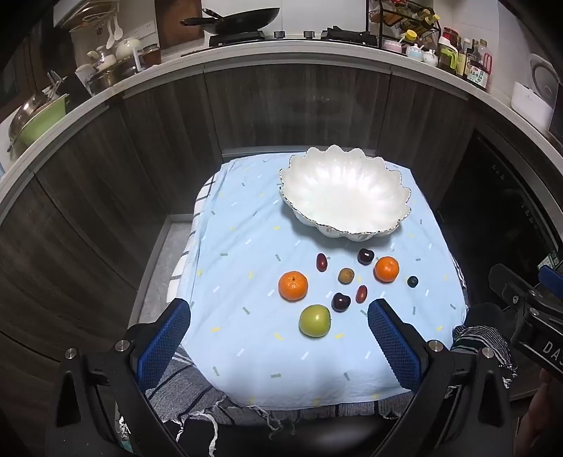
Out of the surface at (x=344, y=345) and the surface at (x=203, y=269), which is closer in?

the surface at (x=344, y=345)

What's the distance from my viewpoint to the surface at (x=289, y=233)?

43.1cm

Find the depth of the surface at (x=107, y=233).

60.1cm

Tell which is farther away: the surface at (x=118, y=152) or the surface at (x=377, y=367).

the surface at (x=118, y=152)

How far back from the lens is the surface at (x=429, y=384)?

4.4cm

